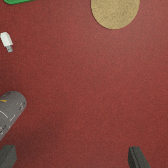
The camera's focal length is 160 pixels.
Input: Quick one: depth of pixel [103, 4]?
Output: ~0.288 m
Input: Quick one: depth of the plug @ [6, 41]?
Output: ~0.304 m
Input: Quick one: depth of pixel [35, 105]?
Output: ~0.361 m
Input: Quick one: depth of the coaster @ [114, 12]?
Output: ~0.291 m
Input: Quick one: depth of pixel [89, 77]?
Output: ~0.337 m
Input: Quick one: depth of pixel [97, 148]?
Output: ~0.397 m
